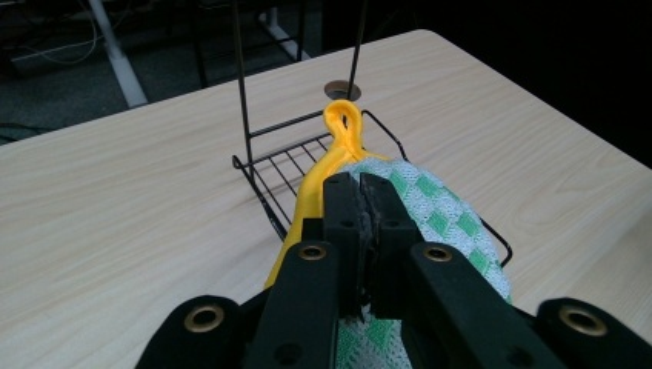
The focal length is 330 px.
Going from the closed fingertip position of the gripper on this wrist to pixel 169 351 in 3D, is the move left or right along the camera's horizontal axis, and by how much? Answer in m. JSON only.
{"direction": "left", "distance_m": 0.034}

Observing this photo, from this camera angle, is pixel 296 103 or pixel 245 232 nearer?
pixel 245 232

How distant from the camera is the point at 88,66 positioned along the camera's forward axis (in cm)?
142.7

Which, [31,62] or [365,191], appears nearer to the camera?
[365,191]

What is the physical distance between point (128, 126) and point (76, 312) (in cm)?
20.2

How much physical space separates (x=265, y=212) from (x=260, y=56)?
142.3cm

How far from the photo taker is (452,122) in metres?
0.426

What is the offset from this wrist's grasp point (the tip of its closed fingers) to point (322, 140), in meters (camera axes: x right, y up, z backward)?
(-0.014, 0.058, -0.267)

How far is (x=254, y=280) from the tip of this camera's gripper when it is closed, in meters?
0.186

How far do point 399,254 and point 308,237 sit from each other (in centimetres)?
2.3

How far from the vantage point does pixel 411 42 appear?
0.549m

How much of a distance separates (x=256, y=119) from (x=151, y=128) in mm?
115

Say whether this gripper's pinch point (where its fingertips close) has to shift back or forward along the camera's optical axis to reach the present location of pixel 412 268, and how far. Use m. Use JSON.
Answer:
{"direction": "back", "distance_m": 0.043}

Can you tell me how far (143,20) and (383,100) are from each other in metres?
1.776

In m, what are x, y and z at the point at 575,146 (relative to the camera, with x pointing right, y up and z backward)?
(0.317, 0.048, -0.421)

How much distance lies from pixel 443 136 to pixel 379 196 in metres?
0.341

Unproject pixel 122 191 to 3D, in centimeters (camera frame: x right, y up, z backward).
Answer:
(-19.2, -0.6, -31.3)

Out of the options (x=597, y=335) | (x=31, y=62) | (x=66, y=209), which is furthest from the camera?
(x=31, y=62)

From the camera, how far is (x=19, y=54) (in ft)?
4.712

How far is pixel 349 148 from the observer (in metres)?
0.157

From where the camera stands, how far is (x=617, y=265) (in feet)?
1.032

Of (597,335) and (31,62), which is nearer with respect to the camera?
(597,335)

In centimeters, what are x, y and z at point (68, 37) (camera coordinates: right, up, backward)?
(-120.1, 68.6, -154.2)

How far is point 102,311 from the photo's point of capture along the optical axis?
0.246 meters

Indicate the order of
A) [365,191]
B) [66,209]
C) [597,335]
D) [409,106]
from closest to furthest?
1. [597,335]
2. [365,191]
3. [66,209]
4. [409,106]

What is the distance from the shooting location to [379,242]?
81 mm

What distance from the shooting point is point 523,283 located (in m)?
0.292
